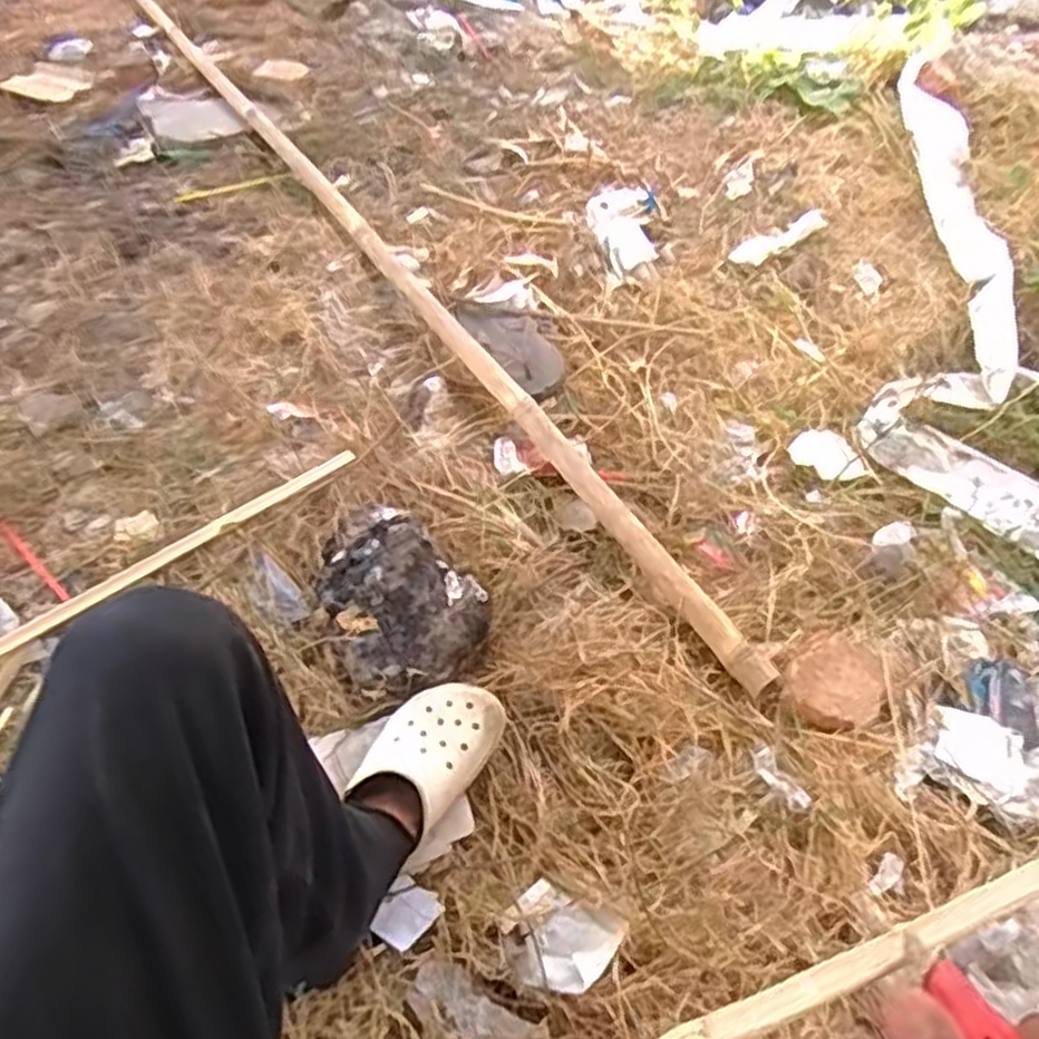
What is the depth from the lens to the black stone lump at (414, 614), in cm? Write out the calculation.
Edges: (395, 509), (395, 699)
True span across the view ≈ 21.7 cm
Span in the image = 699 − 509 = 190 px
Focal length ≈ 830 px
Depth = focal length × true span / span in the image = 830 × 21.7 / 190 = 94.8 cm
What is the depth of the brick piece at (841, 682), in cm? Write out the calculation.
Edges: (783, 685), (886, 685)
True span across the view ≈ 11.2 cm
Span in the image = 886 − 783 = 103 px
Depth = focal length × true span / span in the image = 830 × 11.2 / 103 = 90.3 cm
